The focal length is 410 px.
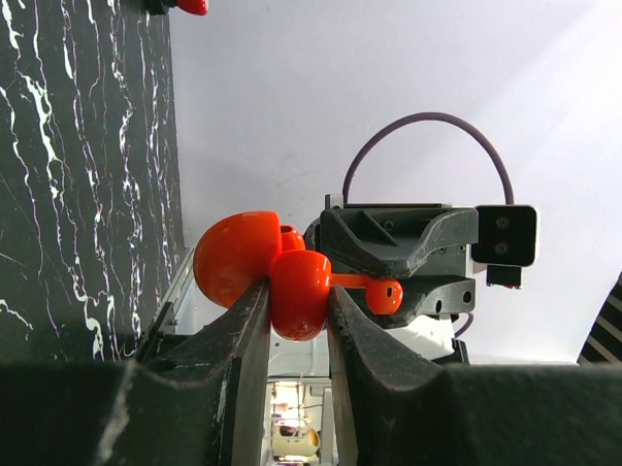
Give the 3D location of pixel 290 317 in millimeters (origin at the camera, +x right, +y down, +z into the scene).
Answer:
(-7, 28, 135)

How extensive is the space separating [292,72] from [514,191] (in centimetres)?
48.5

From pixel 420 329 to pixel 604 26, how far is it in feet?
2.060

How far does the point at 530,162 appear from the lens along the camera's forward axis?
779 mm

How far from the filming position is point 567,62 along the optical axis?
0.706 meters

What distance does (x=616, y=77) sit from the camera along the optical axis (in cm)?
72.1

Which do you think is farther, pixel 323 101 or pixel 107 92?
pixel 323 101

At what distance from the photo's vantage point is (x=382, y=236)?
0.218 m

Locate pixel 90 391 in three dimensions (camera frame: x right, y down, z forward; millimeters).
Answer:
(-19, 13, 33)

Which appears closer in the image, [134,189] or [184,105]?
[134,189]

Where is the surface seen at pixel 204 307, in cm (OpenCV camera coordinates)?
(-23.6, 16.6, 89.2)

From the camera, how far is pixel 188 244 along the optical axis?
816 millimetres

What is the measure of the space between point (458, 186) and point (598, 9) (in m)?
0.355

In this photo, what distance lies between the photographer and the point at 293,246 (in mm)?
153

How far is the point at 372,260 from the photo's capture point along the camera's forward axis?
17.6cm

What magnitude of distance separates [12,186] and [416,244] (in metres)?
0.262

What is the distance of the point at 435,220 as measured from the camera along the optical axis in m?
0.231

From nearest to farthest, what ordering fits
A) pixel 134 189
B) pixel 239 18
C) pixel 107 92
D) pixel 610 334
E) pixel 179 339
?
pixel 107 92 < pixel 134 189 < pixel 179 339 < pixel 239 18 < pixel 610 334

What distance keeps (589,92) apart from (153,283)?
810 millimetres

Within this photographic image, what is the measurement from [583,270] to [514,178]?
0.961 ft

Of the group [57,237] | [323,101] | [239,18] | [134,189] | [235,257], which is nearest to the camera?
[235,257]

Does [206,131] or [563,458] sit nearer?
[563,458]

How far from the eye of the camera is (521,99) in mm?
729
